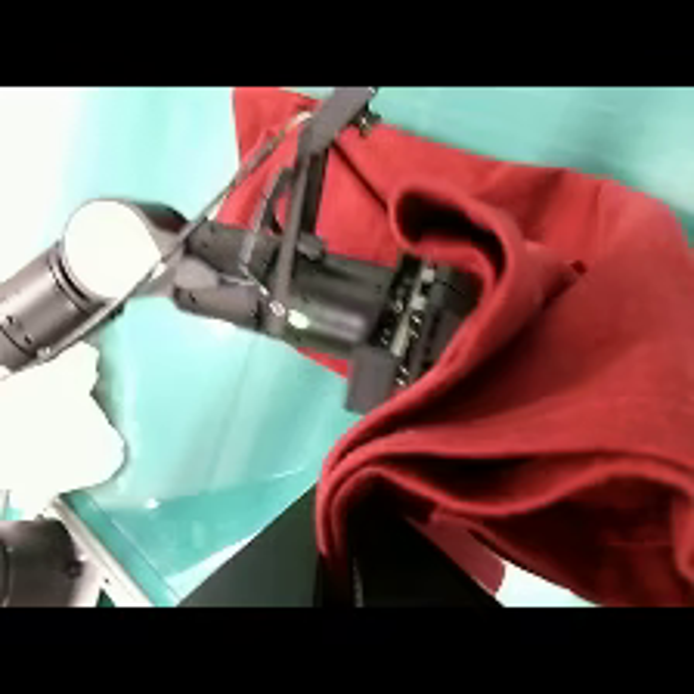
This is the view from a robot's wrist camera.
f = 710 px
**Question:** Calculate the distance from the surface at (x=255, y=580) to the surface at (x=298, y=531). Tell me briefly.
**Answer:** approx 2.1 cm

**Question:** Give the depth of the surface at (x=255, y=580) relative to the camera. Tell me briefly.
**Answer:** Close to 11.7 cm.

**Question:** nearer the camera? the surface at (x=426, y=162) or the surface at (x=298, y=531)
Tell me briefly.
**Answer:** The surface at (x=298, y=531) is the nearer one.

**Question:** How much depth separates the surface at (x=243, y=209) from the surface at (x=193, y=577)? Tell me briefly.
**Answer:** Around 14.6 cm deeper.

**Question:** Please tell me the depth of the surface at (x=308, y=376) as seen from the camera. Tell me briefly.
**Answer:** 58.6 cm, roughly.

